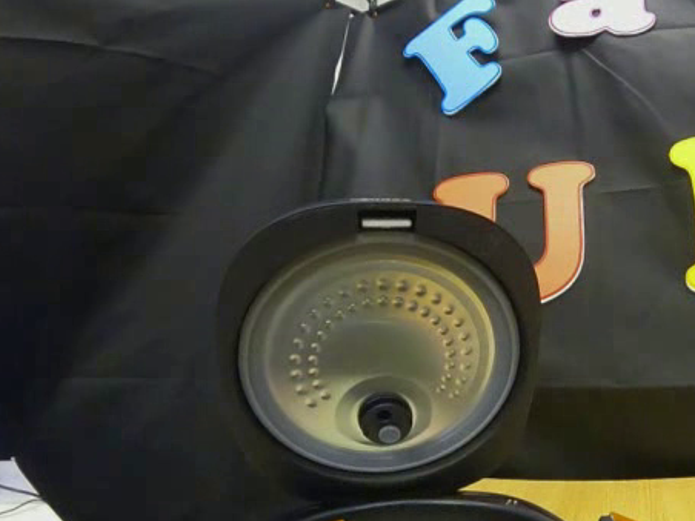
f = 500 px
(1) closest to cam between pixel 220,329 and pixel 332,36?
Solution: Pixel 220,329
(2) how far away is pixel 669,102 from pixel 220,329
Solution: Roughly 79cm
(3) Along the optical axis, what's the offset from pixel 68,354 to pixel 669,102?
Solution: Roughly -15cm
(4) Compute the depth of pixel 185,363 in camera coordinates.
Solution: Roughly 91cm
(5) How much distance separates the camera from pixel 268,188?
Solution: Roughly 105cm
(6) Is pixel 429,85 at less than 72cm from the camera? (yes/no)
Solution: No
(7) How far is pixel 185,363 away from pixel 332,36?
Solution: Roughly 96cm
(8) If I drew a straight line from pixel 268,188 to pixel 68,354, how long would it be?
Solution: Roughly 56cm
